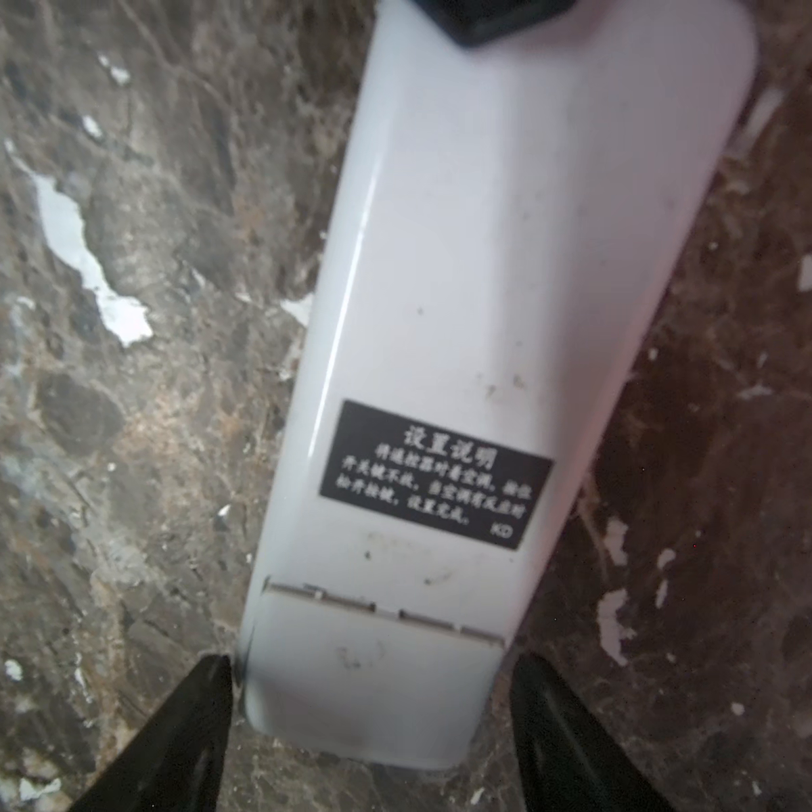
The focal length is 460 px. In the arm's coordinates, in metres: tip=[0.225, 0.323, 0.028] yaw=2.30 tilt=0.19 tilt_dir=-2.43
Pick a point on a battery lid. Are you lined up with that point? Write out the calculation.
Battery lid: pixel (356, 653)
Going straight down, the gripper lands at: (362, 683)
Gap right in the picture ~ -0.001 m
Gap up in the picture ~ 0.011 m
Picture right, in the arm's axes = (cos(yaw), sin(yaw)) = (cos(2.30), sin(2.30)) = (-0.666, 0.746)
Picture up, in the arm's axes = (-sin(yaw), cos(yaw)) = (-0.746, -0.666)
Move = gap right * picture right + gap up * picture up = -0.001 * (-0.666, 0.746) + 0.011 * (-0.746, -0.666) = (-0.008, -0.008) m
Goal = tip + move = (0.225, 0.323) + (-0.008, -0.008) = (0.217, 0.315) m
Length of the move = sqrt((-0.008)**2 + (-0.008)**2) = 0.011 m
Lined up (within 0.02 m)? 0.011 < 0.02, so yes
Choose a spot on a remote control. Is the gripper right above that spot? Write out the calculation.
Remote control: pixel (461, 317)
Going straight down, the gripper lands at: (362, 683)
Gap right in the picture ~ 0.015 m
Gap up in the picture ~ 0.070 m
Picture right, in the arm's axes = (cos(yaw), sin(yaw)) = (cos(2.30), sin(2.30)) = (-0.666, 0.746)
Picture up, in the arm's axes = (-sin(yaw), cos(yaw)) = (-0.746, -0.666)
Move = gap right * picture right + gap up * picture up = 0.015 * (-0.666, 0.746) + 0.070 * (-0.746, -0.666) = (-0.062, -0.035) m
Goal = tip + move = (0.225, 0.323) + (-0.062, -0.035) = (0.163, 0.288) m
Length of the move = sqrt((-0.062)**2 + (-0.035)**2) = 0.071 m
Lined up (within 0.02 m)? 0.071 >= 0.02, so no
